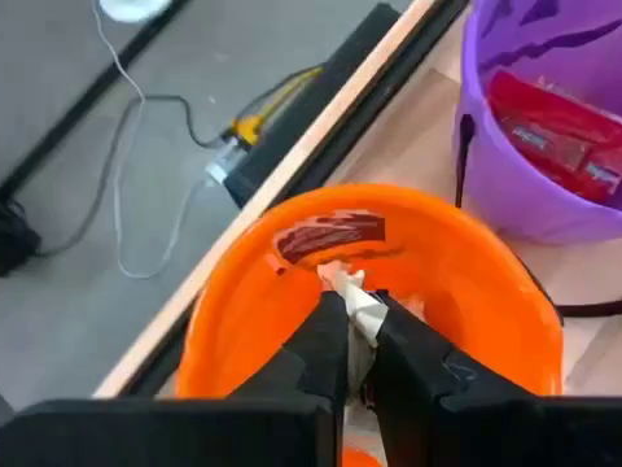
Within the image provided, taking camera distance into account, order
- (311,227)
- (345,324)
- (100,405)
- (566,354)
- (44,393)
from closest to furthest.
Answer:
(100,405)
(345,324)
(311,227)
(566,354)
(44,393)

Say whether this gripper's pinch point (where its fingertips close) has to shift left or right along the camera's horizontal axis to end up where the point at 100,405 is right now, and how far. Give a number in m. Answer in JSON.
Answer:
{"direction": "left", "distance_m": 0.030}

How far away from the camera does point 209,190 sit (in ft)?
4.278

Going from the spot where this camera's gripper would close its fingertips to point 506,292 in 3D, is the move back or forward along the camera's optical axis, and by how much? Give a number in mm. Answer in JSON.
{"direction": "forward", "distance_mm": 80}

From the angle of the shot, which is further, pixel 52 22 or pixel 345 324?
pixel 52 22

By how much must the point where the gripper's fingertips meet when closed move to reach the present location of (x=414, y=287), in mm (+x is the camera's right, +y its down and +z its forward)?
(59, 17, 179)

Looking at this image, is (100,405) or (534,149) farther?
(534,149)

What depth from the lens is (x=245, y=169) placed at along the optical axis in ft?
2.485

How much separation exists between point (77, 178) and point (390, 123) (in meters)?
1.350

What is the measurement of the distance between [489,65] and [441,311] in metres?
0.182

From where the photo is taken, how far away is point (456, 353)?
0.235ft

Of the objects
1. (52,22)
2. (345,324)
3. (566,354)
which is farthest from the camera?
(52,22)

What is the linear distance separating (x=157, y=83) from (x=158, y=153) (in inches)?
10.24

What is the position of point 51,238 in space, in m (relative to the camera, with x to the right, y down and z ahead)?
(-0.842, 0.015, 1.366)

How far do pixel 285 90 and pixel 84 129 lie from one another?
707 mm

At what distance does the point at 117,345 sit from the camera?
1.240 metres

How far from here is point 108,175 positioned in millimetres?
1383

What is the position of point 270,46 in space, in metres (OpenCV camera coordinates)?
(-0.134, -0.617, 1.389)

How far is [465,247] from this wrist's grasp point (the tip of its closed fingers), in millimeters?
111

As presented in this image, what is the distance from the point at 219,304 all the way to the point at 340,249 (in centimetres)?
8.5

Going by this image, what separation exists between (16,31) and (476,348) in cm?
200.1

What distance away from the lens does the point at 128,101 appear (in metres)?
1.436

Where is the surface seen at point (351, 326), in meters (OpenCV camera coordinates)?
(0.009, 0.021, 0.093)

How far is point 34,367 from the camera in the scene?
1.269 metres

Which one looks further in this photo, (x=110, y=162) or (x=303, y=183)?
(x=110, y=162)

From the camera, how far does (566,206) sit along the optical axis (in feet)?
0.635

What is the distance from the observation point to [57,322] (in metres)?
1.291
